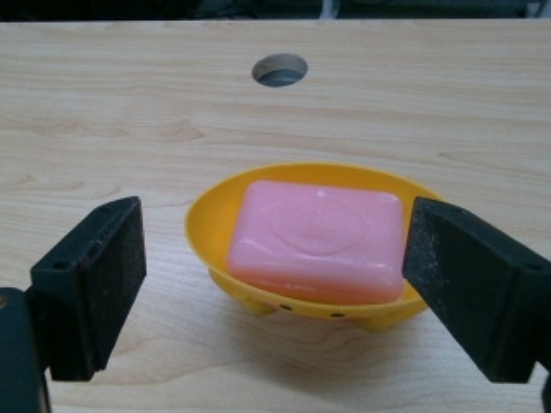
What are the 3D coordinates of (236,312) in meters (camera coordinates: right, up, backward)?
(-0.022, -0.059, -0.207)

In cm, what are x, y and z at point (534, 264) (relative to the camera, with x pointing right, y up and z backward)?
(4.7, -1.1, -7.2)

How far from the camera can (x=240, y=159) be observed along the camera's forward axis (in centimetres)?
27.5

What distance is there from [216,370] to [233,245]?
7.0 centimetres

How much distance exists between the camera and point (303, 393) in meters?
0.182

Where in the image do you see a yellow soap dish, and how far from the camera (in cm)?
(212, 226), 18.8 cm

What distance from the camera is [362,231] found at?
0.170 m

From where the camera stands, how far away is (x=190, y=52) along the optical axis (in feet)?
1.199

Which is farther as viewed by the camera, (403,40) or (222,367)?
(403,40)

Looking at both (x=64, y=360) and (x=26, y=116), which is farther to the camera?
(x=26, y=116)

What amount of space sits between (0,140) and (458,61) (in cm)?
40.0

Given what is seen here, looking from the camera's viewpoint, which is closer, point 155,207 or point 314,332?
point 314,332

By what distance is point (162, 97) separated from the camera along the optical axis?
0.328m

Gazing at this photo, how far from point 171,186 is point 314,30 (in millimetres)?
219

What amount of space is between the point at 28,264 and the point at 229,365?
155 millimetres

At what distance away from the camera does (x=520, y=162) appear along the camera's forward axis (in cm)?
25.2

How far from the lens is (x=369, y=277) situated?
16.0cm

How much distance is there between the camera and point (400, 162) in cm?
26.1
